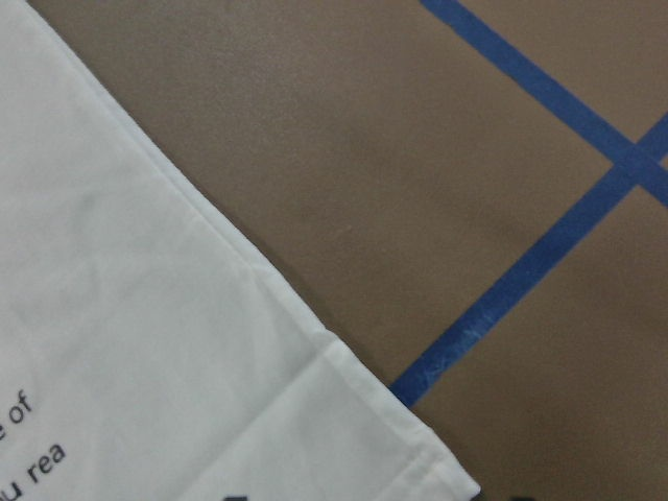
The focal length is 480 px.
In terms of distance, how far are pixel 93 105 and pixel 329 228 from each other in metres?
0.110

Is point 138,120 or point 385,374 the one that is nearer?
point 385,374

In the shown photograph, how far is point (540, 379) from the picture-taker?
15.6 centimetres

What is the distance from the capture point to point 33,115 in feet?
0.648

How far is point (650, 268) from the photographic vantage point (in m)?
0.157

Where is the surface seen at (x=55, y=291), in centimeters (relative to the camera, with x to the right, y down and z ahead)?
(-10.3, 1.6, 17.8)

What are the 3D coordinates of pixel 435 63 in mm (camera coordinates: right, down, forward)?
(38, -70, 181)

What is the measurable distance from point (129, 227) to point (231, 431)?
0.084 meters

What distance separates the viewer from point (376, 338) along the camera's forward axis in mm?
167

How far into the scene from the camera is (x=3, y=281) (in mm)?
181

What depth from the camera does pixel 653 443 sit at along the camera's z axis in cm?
14.8

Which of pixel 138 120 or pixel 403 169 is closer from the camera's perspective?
pixel 403 169

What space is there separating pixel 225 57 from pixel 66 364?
0.131m

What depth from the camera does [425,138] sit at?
176mm

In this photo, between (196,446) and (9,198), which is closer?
(196,446)

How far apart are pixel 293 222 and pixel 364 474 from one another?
3.50 inches

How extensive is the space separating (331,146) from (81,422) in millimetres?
131

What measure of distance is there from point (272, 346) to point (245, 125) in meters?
0.086

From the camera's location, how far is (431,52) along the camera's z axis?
18.2 centimetres

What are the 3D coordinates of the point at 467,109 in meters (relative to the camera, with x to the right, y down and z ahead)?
(0.048, -0.051, 0.176)

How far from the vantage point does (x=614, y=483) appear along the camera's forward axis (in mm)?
147
